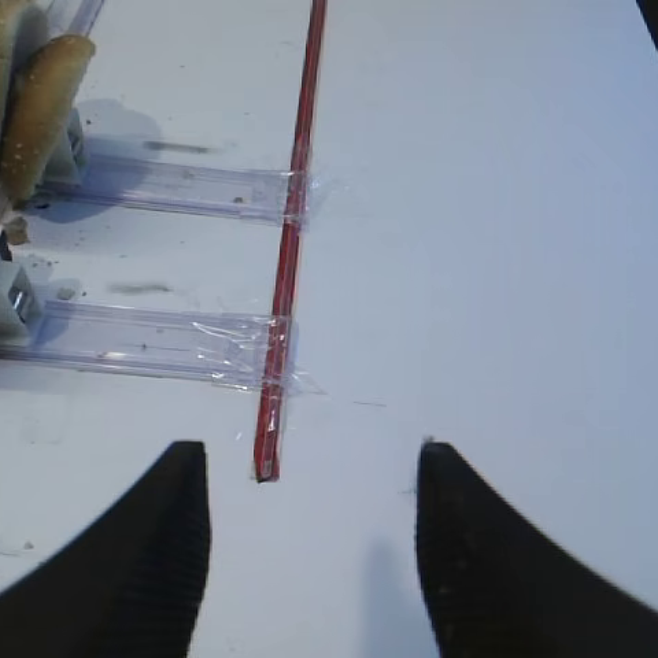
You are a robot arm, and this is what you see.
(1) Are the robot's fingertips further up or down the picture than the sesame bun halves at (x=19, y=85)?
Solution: down
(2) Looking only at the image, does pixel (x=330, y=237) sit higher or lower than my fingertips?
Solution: higher
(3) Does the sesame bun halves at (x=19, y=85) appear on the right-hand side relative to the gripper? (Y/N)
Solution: N
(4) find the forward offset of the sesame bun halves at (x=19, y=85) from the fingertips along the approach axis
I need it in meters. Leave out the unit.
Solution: 0.230
